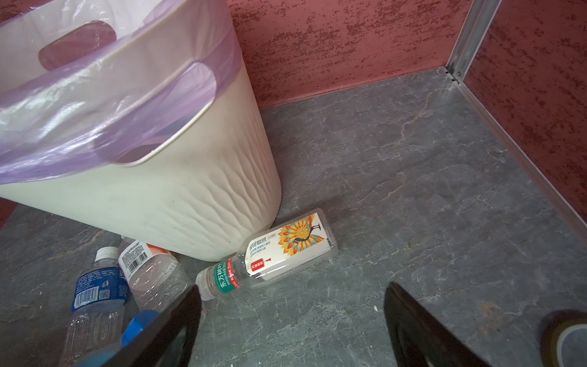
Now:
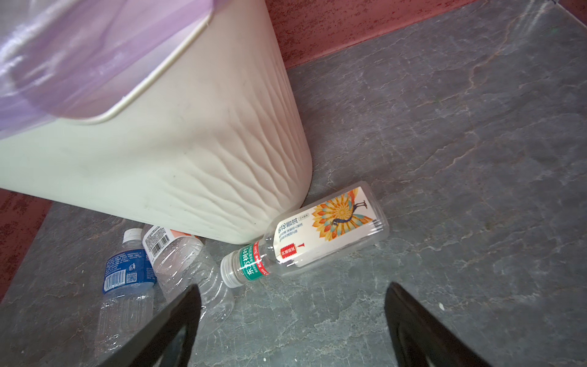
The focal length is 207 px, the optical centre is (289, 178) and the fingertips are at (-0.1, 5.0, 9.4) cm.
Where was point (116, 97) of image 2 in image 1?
[147, 150]
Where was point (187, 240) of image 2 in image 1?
[164, 257]
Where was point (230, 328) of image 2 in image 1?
[200, 339]
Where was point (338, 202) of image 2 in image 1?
[299, 225]
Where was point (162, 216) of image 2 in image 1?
[154, 233]
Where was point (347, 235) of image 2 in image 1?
[305, 251]
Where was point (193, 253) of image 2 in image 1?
[170, 269]
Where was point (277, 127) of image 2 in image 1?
[252, 165]
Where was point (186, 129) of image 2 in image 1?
[188, 168]
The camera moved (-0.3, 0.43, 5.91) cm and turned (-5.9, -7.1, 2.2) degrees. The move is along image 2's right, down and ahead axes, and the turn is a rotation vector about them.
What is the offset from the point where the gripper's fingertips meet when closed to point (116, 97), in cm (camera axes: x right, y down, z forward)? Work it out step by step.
In image 1: (147, 150)
Lens distortion: small
Corrected for the turn = (147, 150) rotated by (5.9, 7.1, -2.2) degrees = (179, 136)
Shift in x = 179 - 116 = 63 px
Pixels from centre = 179 - 289 = -110 px
Depth = (focal length * move right - pixels from centre * move ahead) / shift = (207 * (-0.3) - (-110) * 5.91) / 63 = (-62.1 - (-650.1)) / 63 = 588 / 63 = 9.3 cm
Right of the camera ~ -7.8 cm
Down from the camera ~ -3.4 cm
Offset = (right, down, depth) - fingertips = (-7.8, -3.4, 9.3) - (-0.1, 5.0, 9.4) = (-7.7, -8.4, -0.1) cm
Between the fingers? no
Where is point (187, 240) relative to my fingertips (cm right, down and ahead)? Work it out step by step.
In image 1: (164, 257)
Lens distortion: small
Corrected for the turn = (164, 257) rotated by (5.9, 7.1, -2.2) degrees = (202, 233)
Shift in x = 202 - 187 = 15 px
Pixels from centre = 202 - 289 = -87 px
Depth = (focal length * move right - pixels from centre * move ahead) / shift = (207 * (-0.3) - (-87) * 5.91) / 15 = (-62.1 - (-514.17)) / 15 = 452.07 / 15 = 30.1 cm
Right of the camera ~ -14.9 cm
Down from the camera ~ 8.5 cm
Offset = (right, down, depth) - fingertips = (-14.9, 8.5, 30.1) - (-0.1, 5.0, 9.4) = (-14.8, 3.5, 20.7) cm
Between the fingers? no
